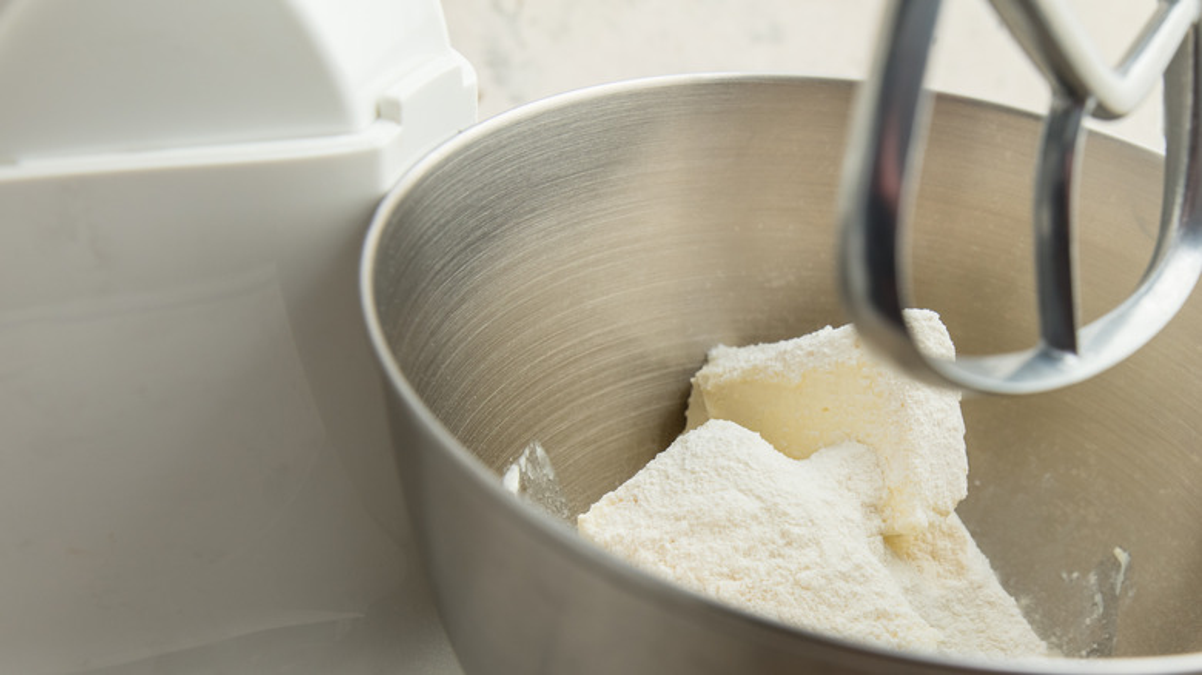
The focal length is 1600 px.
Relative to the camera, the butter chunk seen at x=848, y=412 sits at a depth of 15.6 inches.
